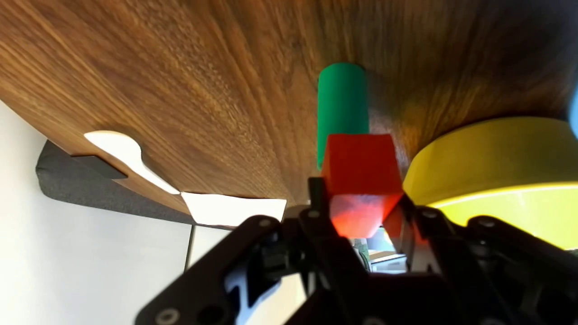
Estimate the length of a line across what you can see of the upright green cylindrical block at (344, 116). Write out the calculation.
Real span ≈ 2.8 cm
Edges: (317, 116), (368, 116)
Span in the image = 368 - 317 = 51 px
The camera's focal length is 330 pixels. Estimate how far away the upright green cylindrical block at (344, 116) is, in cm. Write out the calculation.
Depth = focal length × real span / span in the image = 330 × 2.8 / 51 = 18.1 cm
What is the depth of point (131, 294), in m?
1.545
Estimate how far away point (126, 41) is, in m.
0.185
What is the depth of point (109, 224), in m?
1.566
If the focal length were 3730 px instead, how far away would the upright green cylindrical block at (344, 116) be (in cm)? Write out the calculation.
Depth = focal length × real span / span in the image = 3730 × 2.8 / 51 = 204.8 cm
